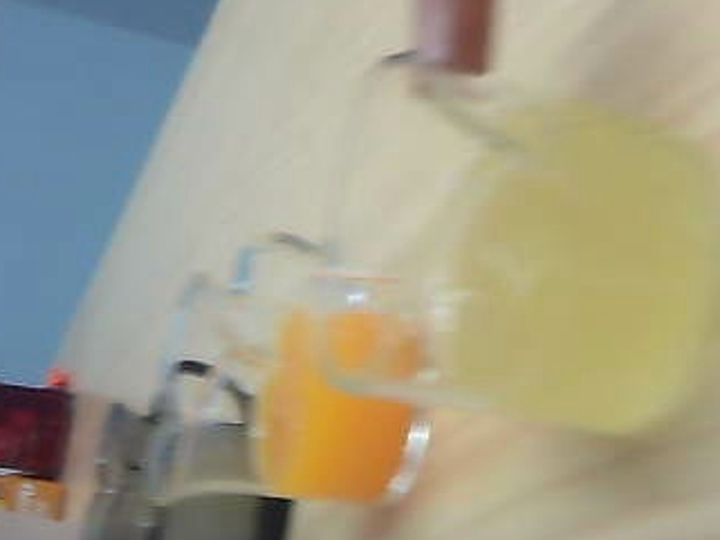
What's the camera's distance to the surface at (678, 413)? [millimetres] 172 mm
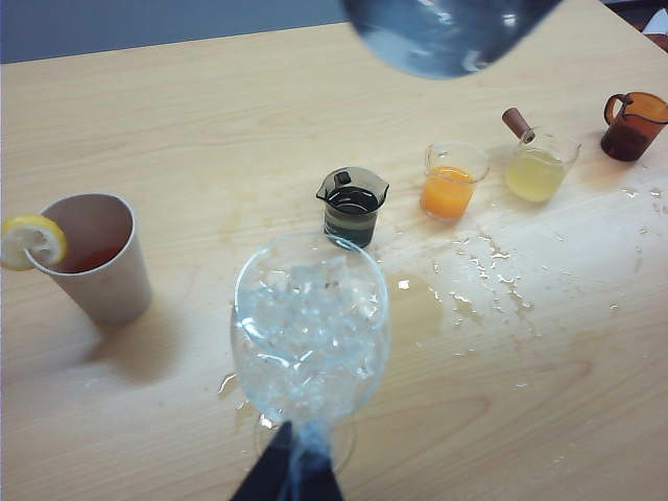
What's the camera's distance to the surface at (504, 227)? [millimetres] 499 mm
